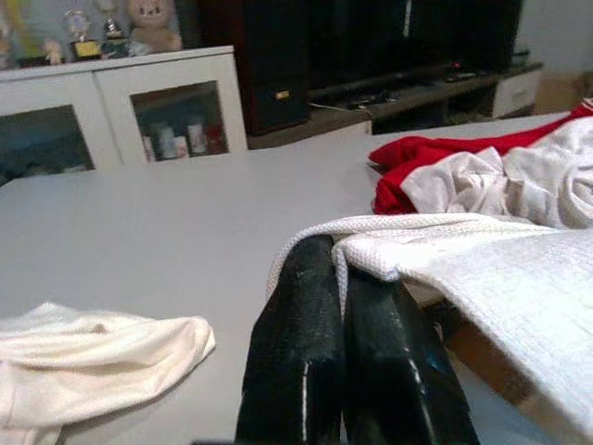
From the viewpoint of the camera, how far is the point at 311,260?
74mm

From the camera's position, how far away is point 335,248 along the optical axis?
79mm

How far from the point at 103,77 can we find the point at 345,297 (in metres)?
1.02

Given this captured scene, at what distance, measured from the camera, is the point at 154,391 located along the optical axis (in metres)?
0.24

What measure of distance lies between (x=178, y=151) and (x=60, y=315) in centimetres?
92.6

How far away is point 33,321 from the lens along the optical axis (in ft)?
0.86

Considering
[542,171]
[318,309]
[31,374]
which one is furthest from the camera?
[542,171]

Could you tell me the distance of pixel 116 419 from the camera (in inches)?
9.23

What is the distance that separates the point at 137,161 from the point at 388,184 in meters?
0.78

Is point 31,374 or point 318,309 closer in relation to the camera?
point 318,309

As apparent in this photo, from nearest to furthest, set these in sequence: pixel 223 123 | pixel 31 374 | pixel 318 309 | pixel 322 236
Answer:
pixel 318 309 → pixel 322 236 → pixel 31 374 → pixel 223 123

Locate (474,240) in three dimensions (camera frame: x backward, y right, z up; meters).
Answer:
(-0.080, 0.038, -0.004)

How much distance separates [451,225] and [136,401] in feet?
0.73

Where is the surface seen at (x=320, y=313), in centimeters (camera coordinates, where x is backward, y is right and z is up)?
(-6.1, 0.3, -1.5)

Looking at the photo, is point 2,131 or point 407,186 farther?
point 2,131

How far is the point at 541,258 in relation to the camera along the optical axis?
0.07m

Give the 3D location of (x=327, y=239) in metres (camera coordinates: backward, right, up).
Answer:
(-0.084, 0.006, -0.004)

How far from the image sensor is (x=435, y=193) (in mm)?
418

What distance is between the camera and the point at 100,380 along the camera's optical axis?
0.24m

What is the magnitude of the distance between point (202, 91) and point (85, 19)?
0.41m

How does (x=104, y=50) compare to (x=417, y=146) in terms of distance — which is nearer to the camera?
(x=417, y=146)

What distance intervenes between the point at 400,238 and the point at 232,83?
1.12 m

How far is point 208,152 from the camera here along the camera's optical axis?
122.0 cm
